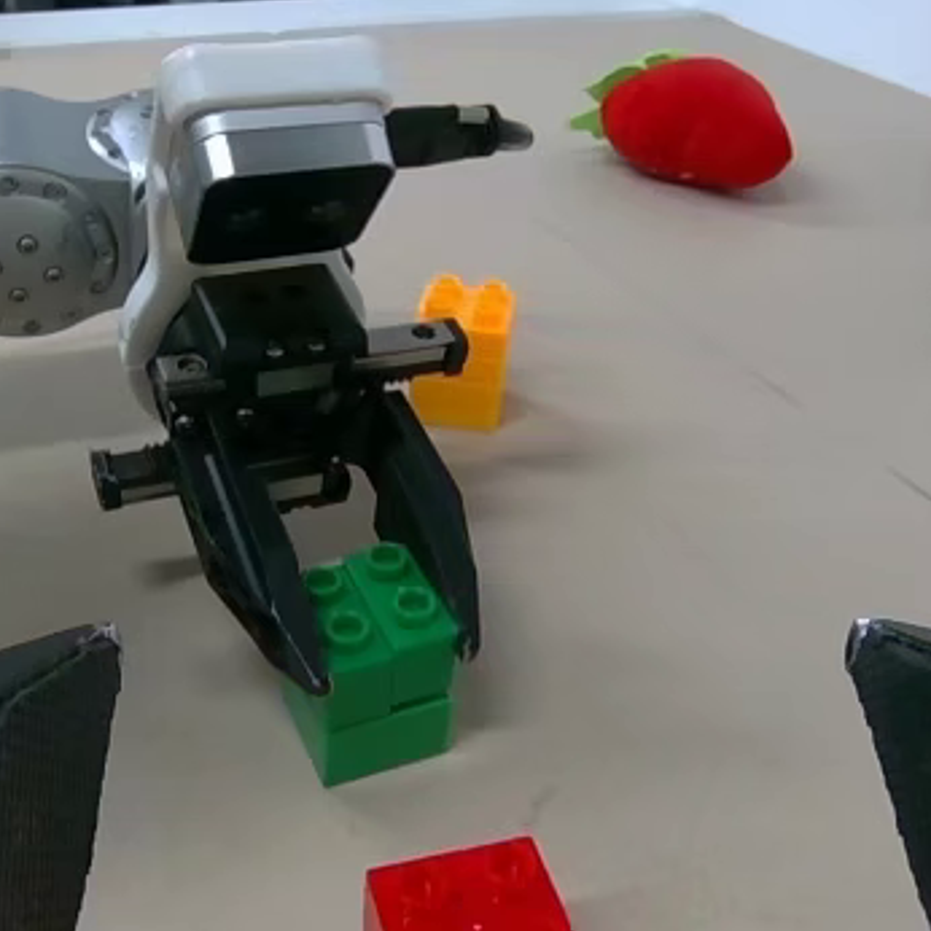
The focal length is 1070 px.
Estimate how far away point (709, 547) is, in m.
0.309
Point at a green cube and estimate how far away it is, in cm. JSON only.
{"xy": [407, 609], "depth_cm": 22.7}
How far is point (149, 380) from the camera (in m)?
0.280
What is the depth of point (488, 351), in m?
0.336
